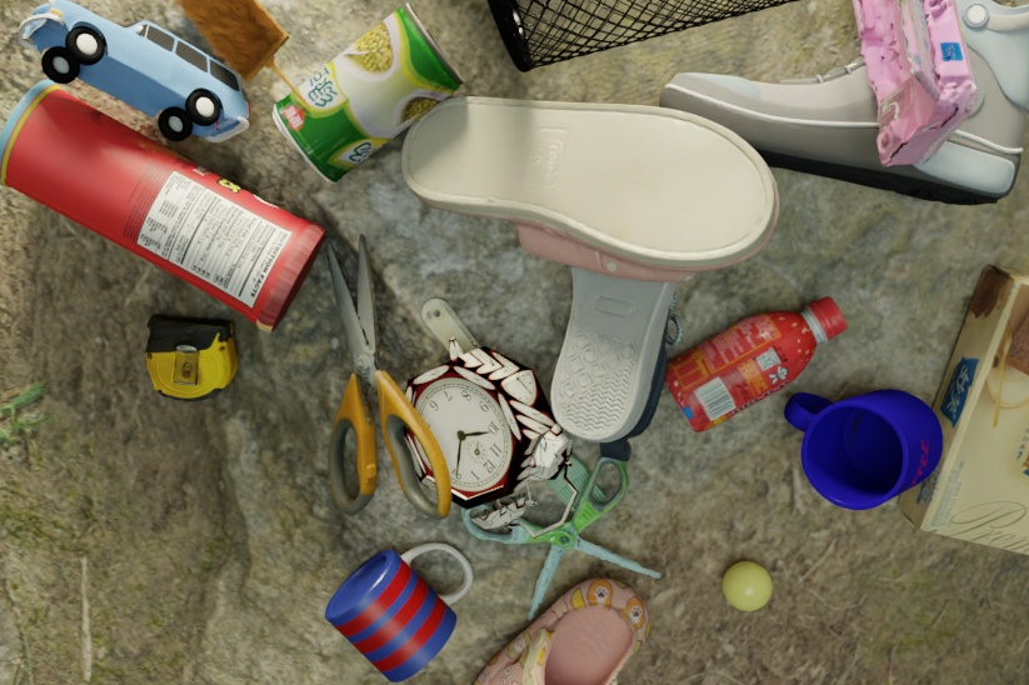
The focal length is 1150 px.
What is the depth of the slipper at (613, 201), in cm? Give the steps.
Edge pixels: (401, 170), (780, 206)
Real size across the line of sight ≈ 26.1 cm
Size in pixels = √((780 - 401)² + (206 - 170)²) = 381 px
Depth = focal length × real size / size in pixels = 1150 × 26.1 / 381 = 78.8 cm
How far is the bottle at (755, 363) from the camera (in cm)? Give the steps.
Edge pixels: (676, 402), (839, 309)
Real size across the line of sight ≈ 14.1 cm
Size in pixels = √((839 - 676)² + (402 - 309)²) = 188 px
Depth = focal length × real size / size in pixels = 1150 × 14.1 / 188 = 86.2 cm
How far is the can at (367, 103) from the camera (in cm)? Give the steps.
Edge pixels: (296, 147), (435, 42)
Real size across the line of sight ≈ 12.1 cm
Size in pixels = √((435 - 296)² + (147 - 42)²) = 174 px
Depth = focal length × real size / size in pixels = 1150 × 12.1 / 174 = 80.0 cm
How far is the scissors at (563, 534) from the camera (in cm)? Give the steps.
Edge pixels: (463, 524), (628, 471)
Real size across the line of sight ≈ 13.9 cm
Size in pixels = √((628 - 463)² + (524 - 471)²) = 173 px
Depth = focal length × real size / size in pixels = 1150 × 13.9 / 173 = 92.4 cm
